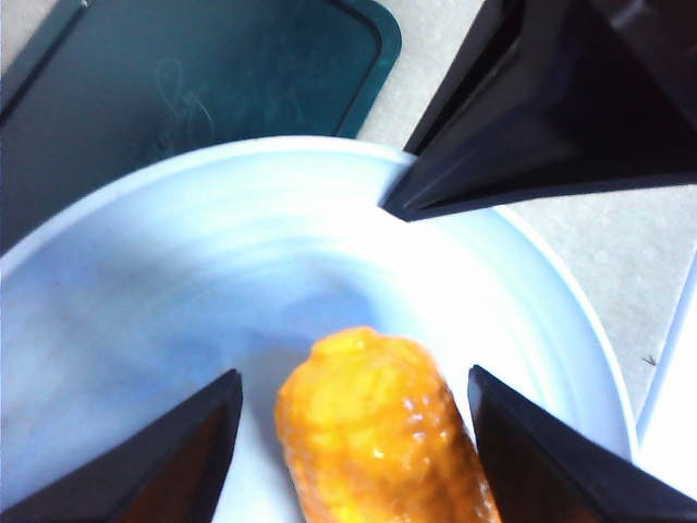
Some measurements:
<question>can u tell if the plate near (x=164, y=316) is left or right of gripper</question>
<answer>left</answer>
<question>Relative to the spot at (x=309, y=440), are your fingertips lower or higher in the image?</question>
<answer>higher</answer>
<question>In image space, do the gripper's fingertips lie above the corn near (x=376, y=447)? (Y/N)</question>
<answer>Y</answer>
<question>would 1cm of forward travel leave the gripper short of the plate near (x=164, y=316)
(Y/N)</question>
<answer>Y</answer>
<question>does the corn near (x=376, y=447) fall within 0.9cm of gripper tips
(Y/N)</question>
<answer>N</answer>
